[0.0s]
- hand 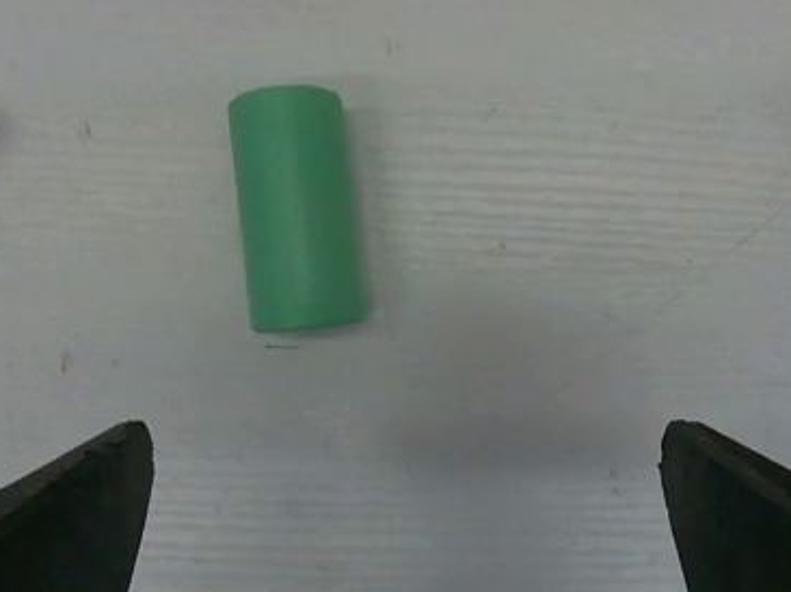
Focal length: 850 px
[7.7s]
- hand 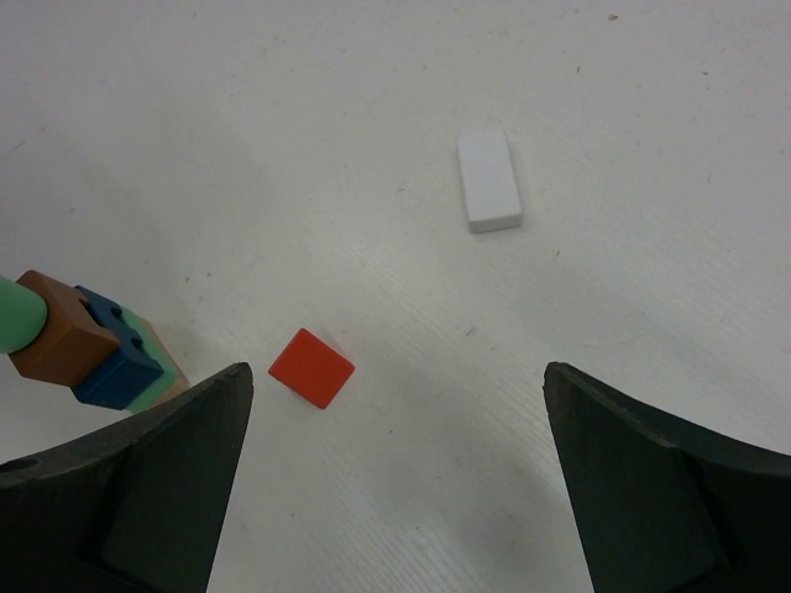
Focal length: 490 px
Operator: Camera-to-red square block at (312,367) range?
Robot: 26 cm.
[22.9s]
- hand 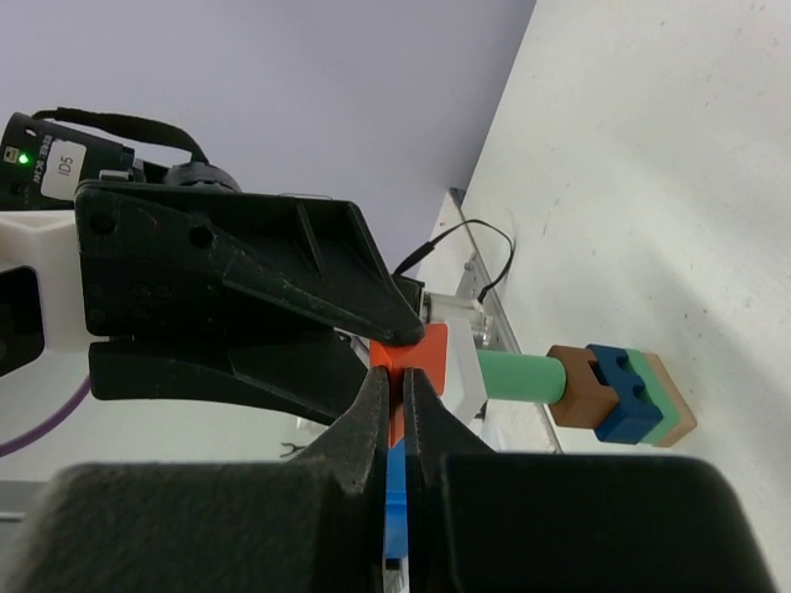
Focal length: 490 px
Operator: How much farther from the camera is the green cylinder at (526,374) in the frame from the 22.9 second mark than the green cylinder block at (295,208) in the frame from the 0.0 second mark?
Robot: 9 cm.
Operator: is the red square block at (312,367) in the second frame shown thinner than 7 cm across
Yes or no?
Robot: Yes.
